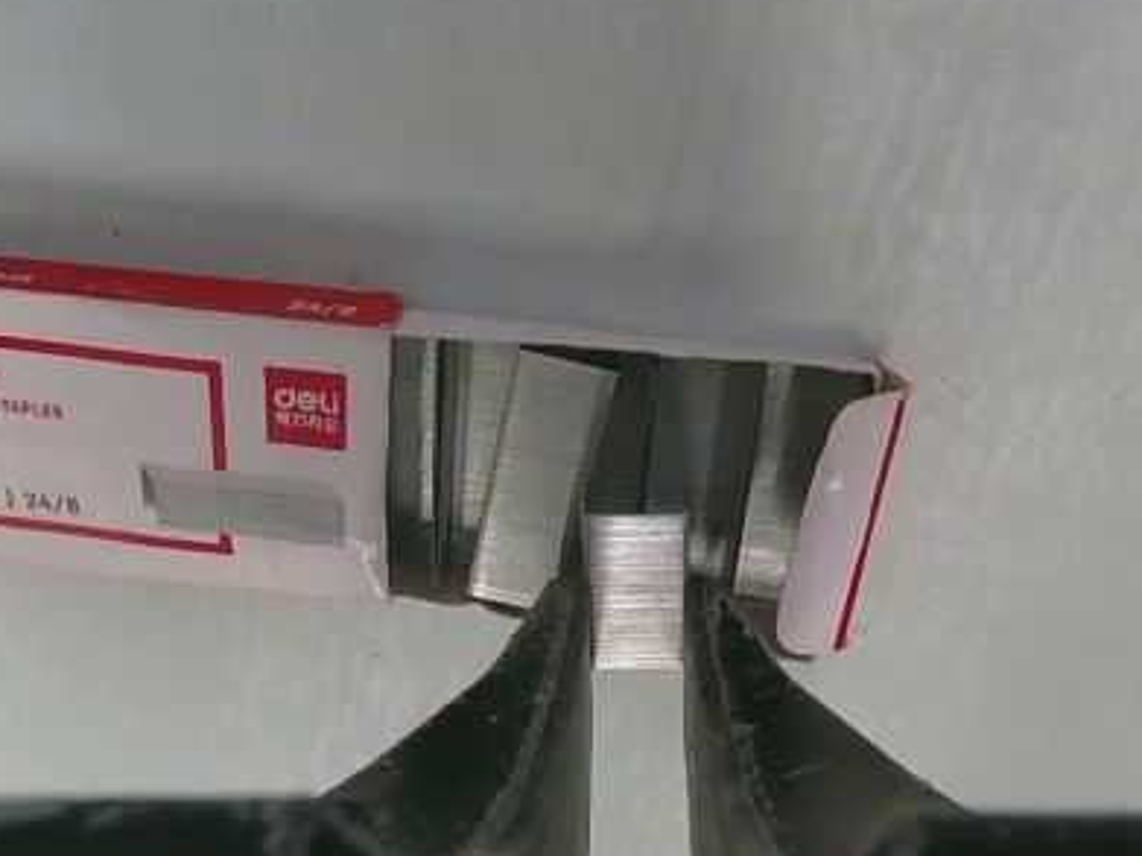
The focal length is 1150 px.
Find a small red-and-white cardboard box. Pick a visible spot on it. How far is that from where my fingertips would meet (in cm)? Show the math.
Where the fingertips would meet: at (640, 608), depth: about 14.9 cm
Small red-and-white cardboard box: at (56, 410), depth: about 13.9 cm
Ahead = object depth - fingertip depth = 13.9 - 14.9 = -1.0 cm
Right of the fingertips: about -7.1 cm
Down from the fingertips: about -2.5 cm
Distance = sqrt(ahead^2 + right^2 + down^2) = sqrt((-1.0)^2 + (-7.1)^2 + (-2.5)^2) = 7.6 cm
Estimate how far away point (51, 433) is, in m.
0.140
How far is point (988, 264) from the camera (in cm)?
13.6
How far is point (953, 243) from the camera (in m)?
0.135
